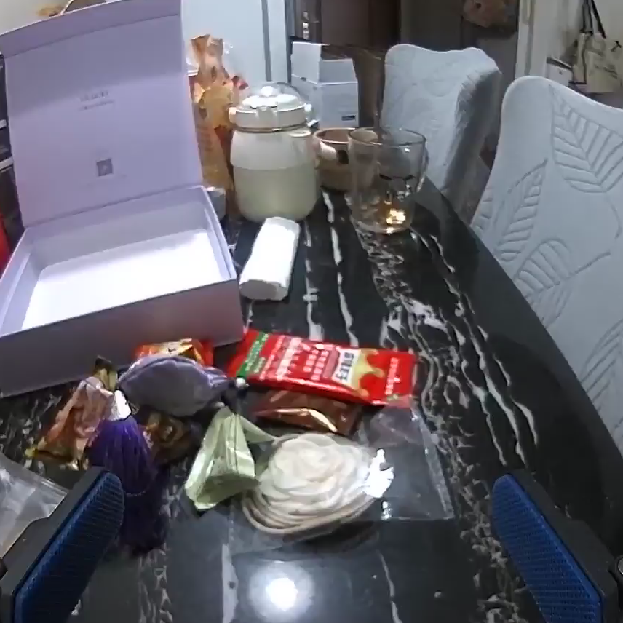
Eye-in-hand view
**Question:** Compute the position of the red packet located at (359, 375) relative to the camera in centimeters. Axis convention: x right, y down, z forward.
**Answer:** (3.7, 2.6, 31.6)

